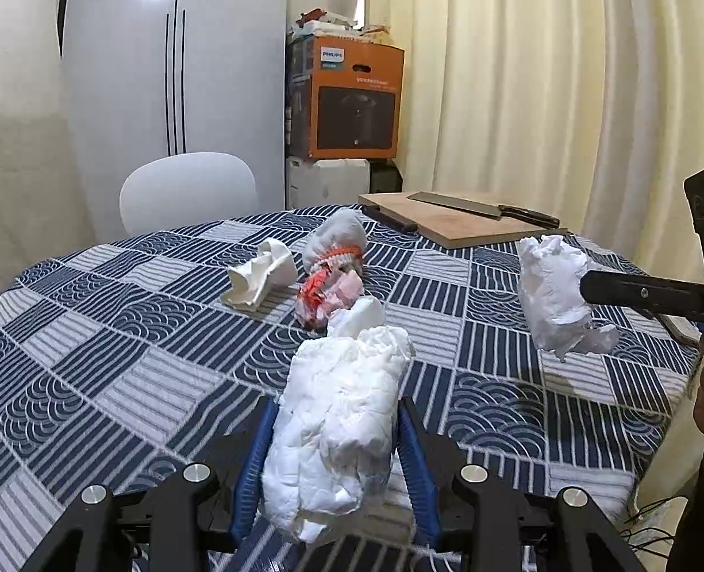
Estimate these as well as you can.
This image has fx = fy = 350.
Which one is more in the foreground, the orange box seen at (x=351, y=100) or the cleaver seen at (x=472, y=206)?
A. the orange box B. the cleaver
B
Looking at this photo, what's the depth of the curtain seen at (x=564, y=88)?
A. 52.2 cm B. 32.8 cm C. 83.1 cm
C
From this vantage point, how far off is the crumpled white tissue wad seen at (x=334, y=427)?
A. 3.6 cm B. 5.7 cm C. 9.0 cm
C
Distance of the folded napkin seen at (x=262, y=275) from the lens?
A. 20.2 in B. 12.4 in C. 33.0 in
B
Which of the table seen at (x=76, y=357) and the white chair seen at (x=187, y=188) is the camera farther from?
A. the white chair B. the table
A
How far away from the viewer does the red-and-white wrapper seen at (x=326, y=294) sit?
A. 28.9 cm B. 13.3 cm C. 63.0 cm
A
